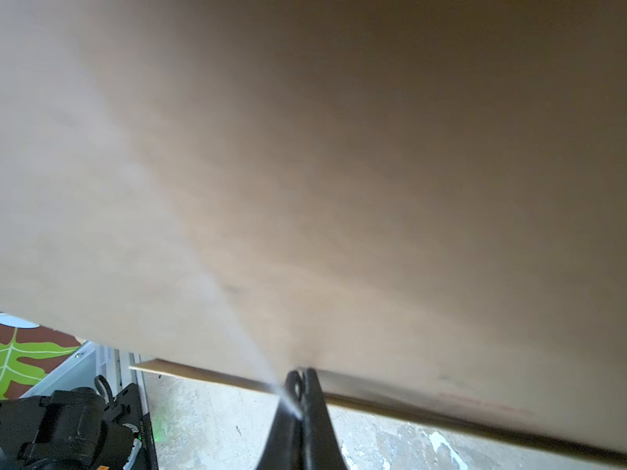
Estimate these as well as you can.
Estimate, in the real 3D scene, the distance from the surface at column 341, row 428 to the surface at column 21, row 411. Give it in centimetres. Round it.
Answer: Roughly 37 centimetres in a straight line.
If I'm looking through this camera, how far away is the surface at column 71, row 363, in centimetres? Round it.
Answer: That's 55 centimetres.
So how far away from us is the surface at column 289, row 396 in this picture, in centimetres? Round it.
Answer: Approximately 8 centimetres.
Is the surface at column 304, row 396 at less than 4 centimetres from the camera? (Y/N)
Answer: N.
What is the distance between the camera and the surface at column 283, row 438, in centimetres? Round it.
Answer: Around 6 centimetres.
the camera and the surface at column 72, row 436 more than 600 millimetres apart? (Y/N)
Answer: N.
